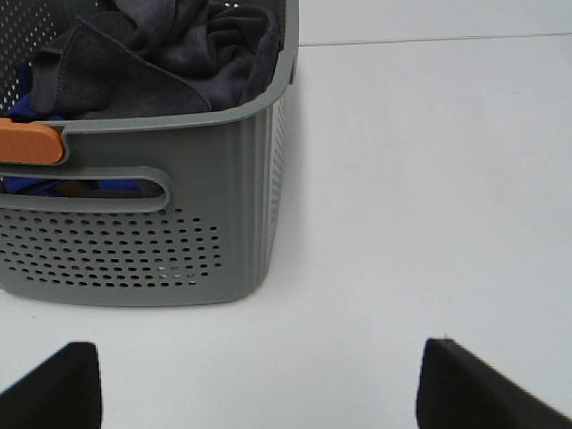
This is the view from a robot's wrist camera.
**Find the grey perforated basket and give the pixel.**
<131, 240>

